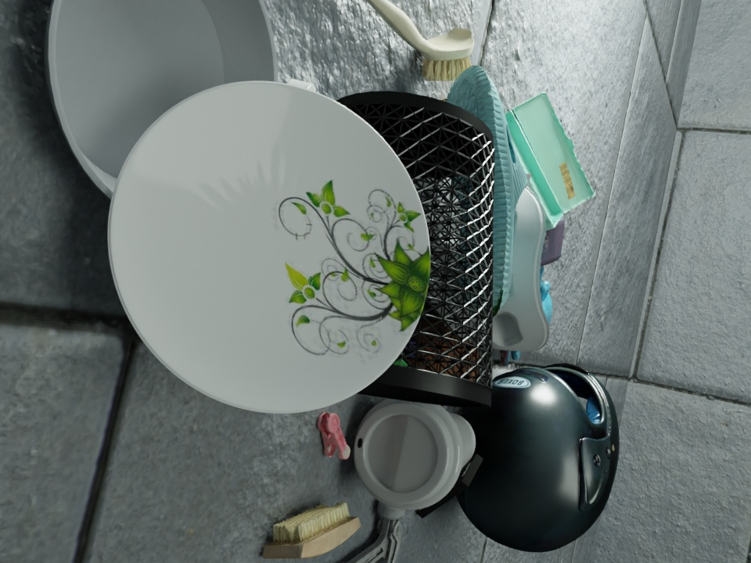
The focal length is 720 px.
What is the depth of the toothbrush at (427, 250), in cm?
91.0
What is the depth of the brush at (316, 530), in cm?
75.5
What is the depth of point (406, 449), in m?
0.847
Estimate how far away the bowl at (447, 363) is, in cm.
99.5
